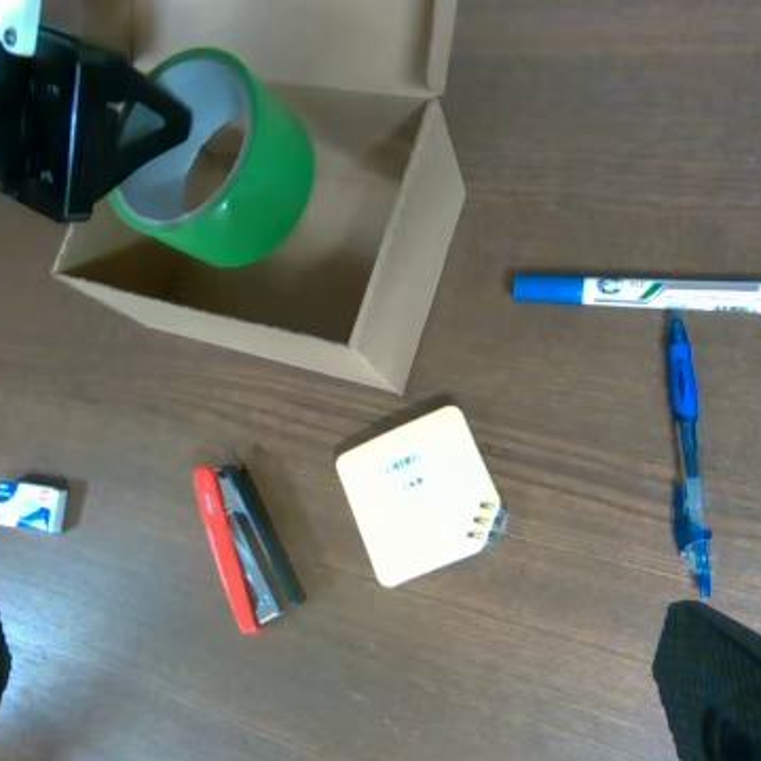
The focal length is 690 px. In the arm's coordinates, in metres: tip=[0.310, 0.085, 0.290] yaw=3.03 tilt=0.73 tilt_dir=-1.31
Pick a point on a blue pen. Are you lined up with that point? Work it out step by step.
Blue pen: pixel (690, 529)
Where the gripper would land if lowered straight down: (507, 570)
Offset right in the image ≈ 0.091 m
Offset up in the image ≈ 0.022 m
Image right, in the arm's axes = (cos(yaw), sin(yaw)) = (cos(3.03), sin(3.03)) = (-0.994, 0.111)
Image up, in the arm's axes = (-sin(yaw), cos(yaw)) = (-0.111, -0.994)
Move = offset right × image right + offset up × image up = 0.091 × (-0.994, 0.111) + 0.022 × (-0.111, -0.994) = (-0.093, -0.012) m
Target = tip + move = (0.310, 0.085) + (-0.093, -0.012) = (0.217, 0.073) m
Length of the move = √((-0.093)² + (-0.012)²) = 0.094 m
Lined up (within 0.02 m)? 0.094 ≥ 0.02, so no
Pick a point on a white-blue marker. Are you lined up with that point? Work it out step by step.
White-blue marker: pixel (759, 297)
Where the gripper would land if lowered straight down: (507, 570)
Offset right in the image ≈ 0.134 m
Offset up in the image ≈ 0.138 m
Image right, in the arm's axes = (cos(yaw), sin(yaw)) = (cos(3.03), sin(3.03)) = (-0.994, 0.111)
Image up, in the arm's axes = (-sin(yaw), cos(yaw)) = (-0.111, -0.994)
Move = offset right × image right + offset up × image up = 0.134 × (-0.994, 0.111) + 0.138 × (-0.111, -0.994) = (-0.149, -0.122) m
Target = tip + move = (0.310, 0.085) + (-0.149, -0.122) = (0.161, -0.037) m
Length of the move = √((-0.149)² + (-0.122)²) = 0.193 m
Lined up (within 0.02 m)? 0.193 ≥ 0.02, so no
